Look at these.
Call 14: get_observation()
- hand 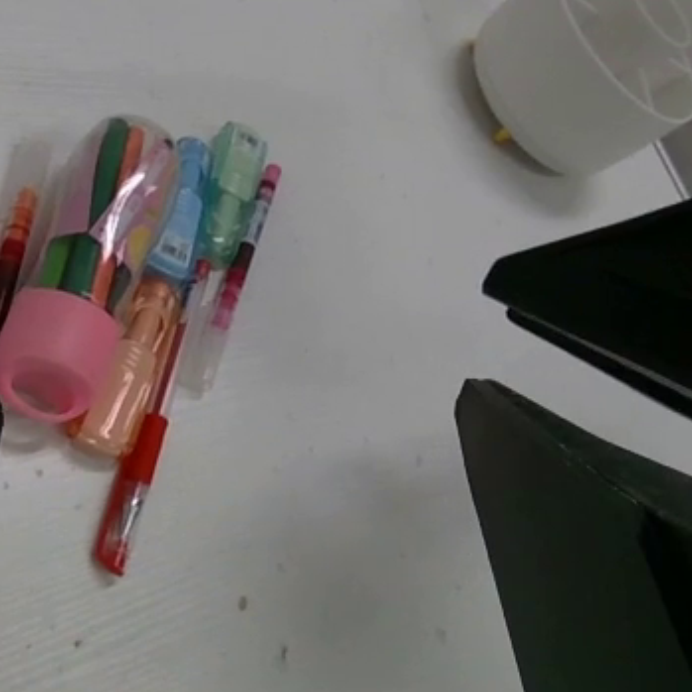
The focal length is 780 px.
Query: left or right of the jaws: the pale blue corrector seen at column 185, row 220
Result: left
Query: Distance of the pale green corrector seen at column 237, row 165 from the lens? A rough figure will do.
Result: 0.39 m
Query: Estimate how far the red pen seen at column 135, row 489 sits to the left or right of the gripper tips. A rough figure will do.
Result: left 0.04 m
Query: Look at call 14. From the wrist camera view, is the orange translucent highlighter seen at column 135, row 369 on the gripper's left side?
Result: yep
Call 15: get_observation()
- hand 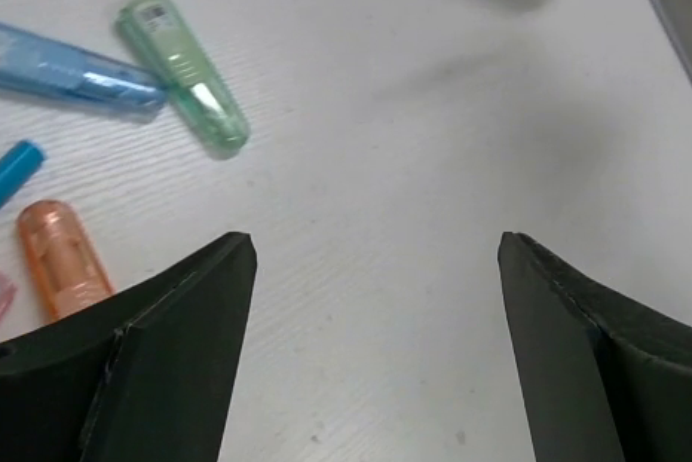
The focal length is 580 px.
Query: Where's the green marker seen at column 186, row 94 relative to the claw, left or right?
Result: left
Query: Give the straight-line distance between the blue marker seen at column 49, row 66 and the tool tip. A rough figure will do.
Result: 0.18 m
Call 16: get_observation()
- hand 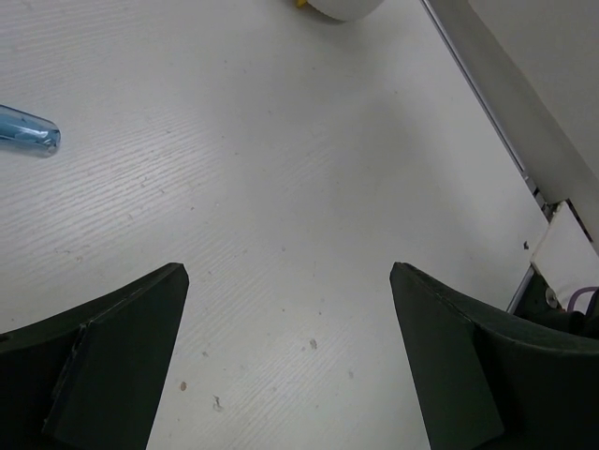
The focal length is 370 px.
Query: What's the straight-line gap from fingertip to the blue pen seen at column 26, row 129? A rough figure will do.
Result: 0.20 m
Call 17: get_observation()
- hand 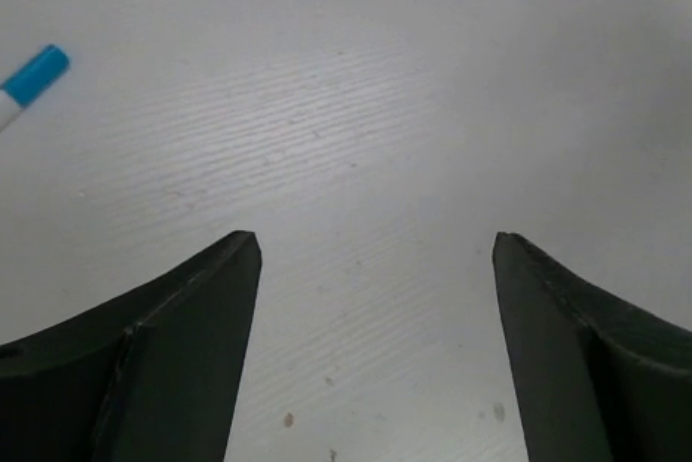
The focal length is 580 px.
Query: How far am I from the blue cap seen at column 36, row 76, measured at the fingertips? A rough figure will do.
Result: 0.20 m
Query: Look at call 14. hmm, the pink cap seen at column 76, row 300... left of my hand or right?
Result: left
